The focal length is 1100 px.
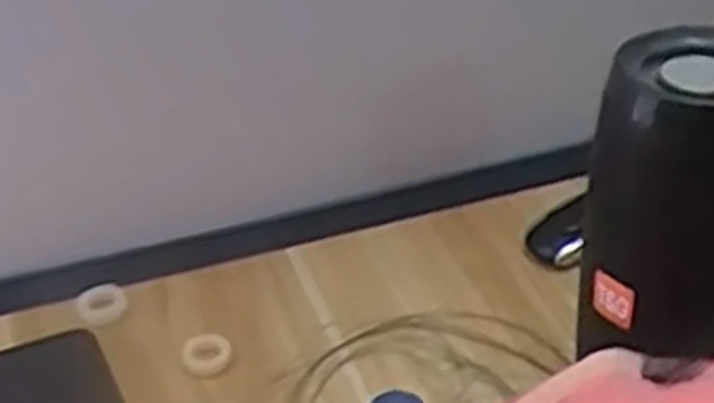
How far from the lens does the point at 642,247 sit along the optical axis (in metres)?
0.398

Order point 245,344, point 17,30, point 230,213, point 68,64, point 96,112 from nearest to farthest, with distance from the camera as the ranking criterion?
point 17,30 < point 68,64 < point 96,112 < point 245,344 < point 230,213

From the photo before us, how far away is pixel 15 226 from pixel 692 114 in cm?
29.6

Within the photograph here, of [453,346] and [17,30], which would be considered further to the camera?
[453,346]

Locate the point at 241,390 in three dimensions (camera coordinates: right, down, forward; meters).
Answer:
(-0.053, 0.088, 0.510)

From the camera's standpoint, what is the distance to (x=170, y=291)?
565 millimetres

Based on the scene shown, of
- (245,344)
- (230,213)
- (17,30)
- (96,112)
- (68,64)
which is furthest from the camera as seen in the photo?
(230,213)

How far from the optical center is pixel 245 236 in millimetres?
606

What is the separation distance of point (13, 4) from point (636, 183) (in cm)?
21.7

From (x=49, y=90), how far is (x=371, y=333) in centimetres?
20.7

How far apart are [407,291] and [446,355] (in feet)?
0.139

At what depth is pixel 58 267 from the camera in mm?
585

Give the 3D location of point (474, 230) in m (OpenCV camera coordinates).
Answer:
(0.064, 0.016, 0.595)

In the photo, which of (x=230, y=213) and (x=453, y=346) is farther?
(x=230, y=213)

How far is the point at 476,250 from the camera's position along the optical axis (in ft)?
1.903

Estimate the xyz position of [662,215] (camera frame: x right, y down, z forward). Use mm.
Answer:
(109, 5, 389)

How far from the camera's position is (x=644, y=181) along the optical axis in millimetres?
390

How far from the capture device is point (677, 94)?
14.76 inches

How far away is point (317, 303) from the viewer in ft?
1.810

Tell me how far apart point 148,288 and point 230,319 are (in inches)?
2.14

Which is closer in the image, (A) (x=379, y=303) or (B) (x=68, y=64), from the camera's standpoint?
(B) (x=68, y=64)

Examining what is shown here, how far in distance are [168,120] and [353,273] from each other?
0.154m

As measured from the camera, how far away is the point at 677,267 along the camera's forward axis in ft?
1.285
